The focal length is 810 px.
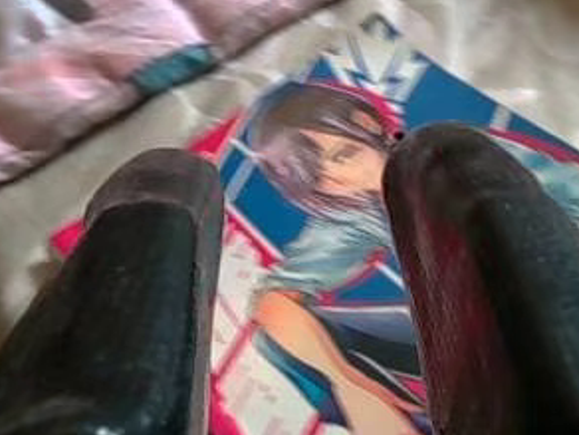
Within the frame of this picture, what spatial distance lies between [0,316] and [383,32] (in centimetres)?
16.6

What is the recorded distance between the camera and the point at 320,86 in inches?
11.24

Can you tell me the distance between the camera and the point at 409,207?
97 mm

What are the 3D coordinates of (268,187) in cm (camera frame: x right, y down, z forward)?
(-0.7, -1.0, 25.9)

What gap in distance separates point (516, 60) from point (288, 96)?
0.090 m

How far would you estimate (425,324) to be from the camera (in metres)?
0.093

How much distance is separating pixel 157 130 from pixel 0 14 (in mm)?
77

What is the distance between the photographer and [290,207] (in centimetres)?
25.3

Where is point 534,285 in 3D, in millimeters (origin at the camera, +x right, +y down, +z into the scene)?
(19, 5, 63)

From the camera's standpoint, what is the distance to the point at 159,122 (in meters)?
0.289

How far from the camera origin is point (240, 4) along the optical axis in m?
0.306

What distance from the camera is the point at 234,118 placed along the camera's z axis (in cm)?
27.9

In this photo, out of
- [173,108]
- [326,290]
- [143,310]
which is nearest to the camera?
[143,310]

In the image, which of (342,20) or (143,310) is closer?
(143,310)

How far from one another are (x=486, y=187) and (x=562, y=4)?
0.885 feet

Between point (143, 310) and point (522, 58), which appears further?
point (522, 58)

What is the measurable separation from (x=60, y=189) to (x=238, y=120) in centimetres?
6.5

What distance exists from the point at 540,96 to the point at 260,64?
10.5 cm

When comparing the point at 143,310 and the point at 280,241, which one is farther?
the point at 280,241

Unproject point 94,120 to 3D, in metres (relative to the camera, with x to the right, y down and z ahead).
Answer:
(-0.069, -0.034, 0.281)

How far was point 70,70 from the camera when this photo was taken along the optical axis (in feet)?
0.930

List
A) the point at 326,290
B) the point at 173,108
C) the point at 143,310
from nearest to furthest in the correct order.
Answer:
1. the point at 143,310
2. the point at 326,290
3. the point at 173,108

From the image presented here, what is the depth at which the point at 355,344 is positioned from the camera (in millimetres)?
222
